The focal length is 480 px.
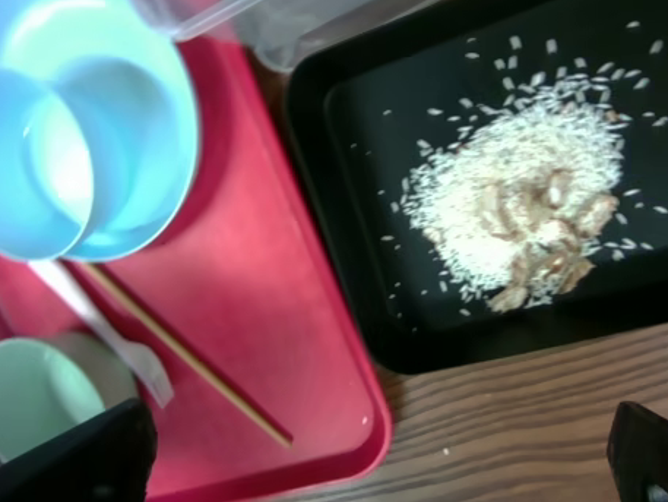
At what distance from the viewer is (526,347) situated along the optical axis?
25.9 cm

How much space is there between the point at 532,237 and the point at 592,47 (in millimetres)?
107

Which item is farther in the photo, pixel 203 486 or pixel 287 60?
pixel 203 486

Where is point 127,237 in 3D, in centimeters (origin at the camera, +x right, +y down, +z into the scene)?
(-14.3, -0.9, 34.7)

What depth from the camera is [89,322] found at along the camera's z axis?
14.85 inches

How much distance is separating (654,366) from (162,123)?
345 millimetres

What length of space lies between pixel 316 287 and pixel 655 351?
0.214m

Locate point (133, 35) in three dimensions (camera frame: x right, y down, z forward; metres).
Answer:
(-0.125, -0.135, 0.310)

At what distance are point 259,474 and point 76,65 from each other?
320 millimetres

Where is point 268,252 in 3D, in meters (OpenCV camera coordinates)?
(-0.043, 0.001, 0.327)

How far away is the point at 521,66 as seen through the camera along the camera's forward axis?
0.830ft

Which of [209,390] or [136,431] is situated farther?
[209,390]

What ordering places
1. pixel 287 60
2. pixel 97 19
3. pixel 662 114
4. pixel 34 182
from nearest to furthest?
pixel 662 114 → pixel 287 60 → pixel 97 19 → pixel 34 182

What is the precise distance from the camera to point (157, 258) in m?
0.355

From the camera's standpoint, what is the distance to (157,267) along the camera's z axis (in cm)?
35.6

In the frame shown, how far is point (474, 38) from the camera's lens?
25.7 cm

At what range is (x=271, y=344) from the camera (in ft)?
1.123

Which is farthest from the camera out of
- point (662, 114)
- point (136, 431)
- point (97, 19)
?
point (97, 19)

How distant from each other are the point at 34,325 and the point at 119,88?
20.9 centimetres

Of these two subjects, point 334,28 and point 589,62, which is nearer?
point 589,62

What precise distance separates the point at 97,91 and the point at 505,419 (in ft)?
1.141

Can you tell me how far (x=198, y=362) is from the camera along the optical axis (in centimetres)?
36.3

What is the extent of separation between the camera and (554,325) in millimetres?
264
